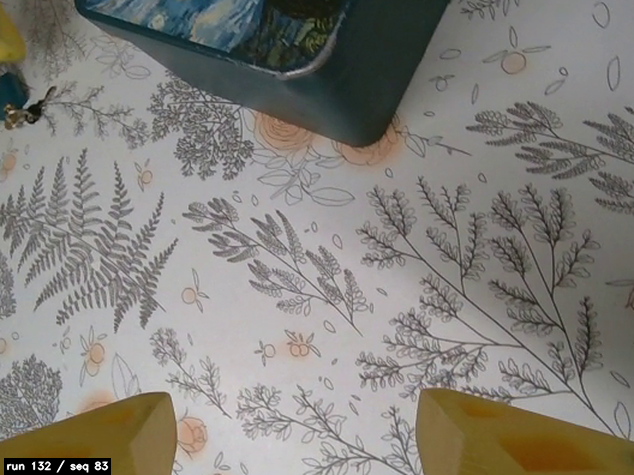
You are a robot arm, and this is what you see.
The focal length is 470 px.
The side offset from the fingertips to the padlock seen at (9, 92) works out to 183 mm to the left.
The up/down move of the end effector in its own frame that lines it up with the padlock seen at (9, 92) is 23 mm up.
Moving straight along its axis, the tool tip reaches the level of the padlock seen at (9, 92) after 240 mm.
